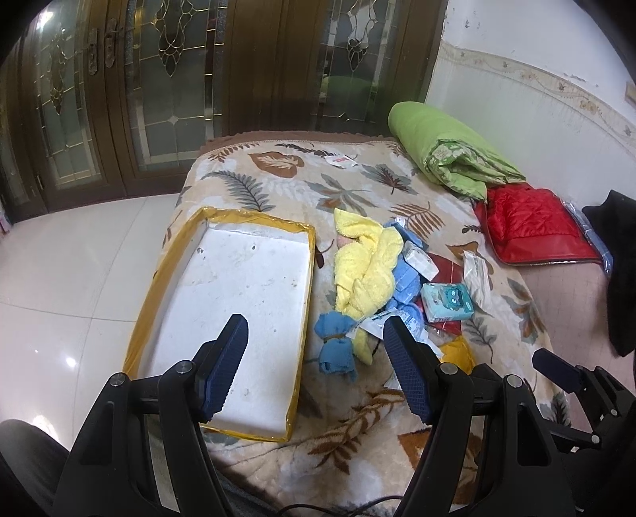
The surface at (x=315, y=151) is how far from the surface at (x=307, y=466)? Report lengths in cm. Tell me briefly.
Close to 68.5 centimeters.

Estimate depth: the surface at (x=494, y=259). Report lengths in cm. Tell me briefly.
Around 45.3 centimeters.

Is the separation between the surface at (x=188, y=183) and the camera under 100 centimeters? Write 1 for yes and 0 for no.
1

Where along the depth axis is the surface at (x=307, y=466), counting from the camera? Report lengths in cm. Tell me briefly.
I'd estimate 17.2 centimeters.

